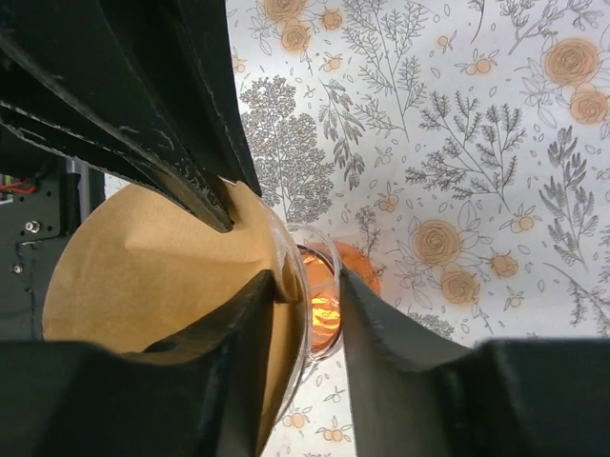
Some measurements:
> The gripper needs to line up with the thin light-brown paper coffee filter @ (143, 270); what side-to-side move does that take?
About 7.0 cm to the left.
> What is the remaining forward travel for the fingers to reach the thin light-brown paper coffee filter @ (143, 270)?
1.0 cm in the pointing direction.
